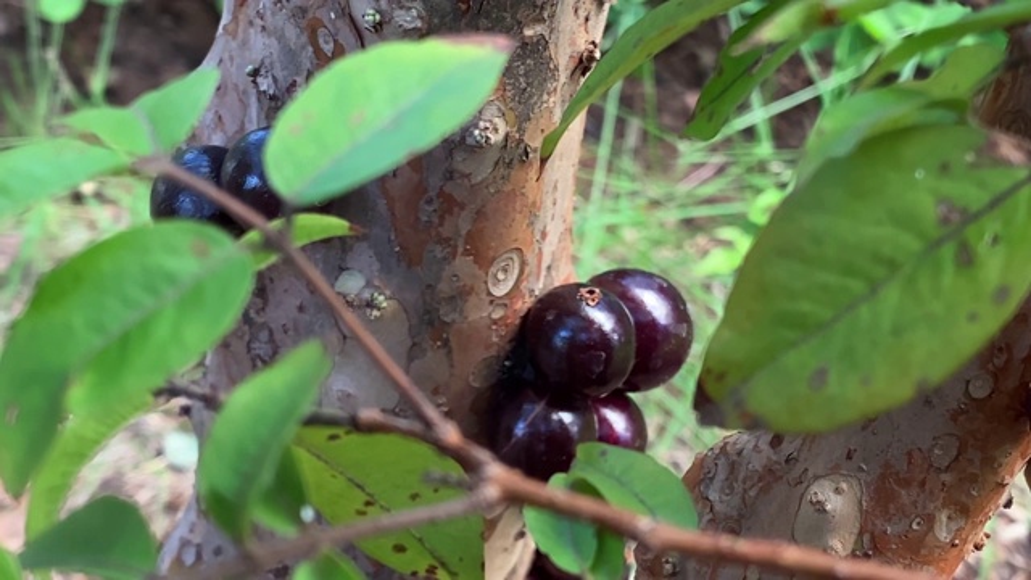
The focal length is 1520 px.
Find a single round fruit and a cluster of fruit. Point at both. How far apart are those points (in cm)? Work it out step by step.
Single round fruit: at (651, 324), depth ~ 30.5 cm
Cluster of fruit: at (587, 368), depth ~ 28.9 cm
Offset across the image ~ 1.6 cm
Depth offset = 30.5 - 28.9 = 1.6 cm
Distance = sqrt(offset across the image**2 + depth offset**2) = sqrt(1.6**2 + 1.6**2) = 2.3 cm
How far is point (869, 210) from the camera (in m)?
0.178
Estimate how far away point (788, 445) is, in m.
0.269
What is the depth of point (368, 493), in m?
0.221
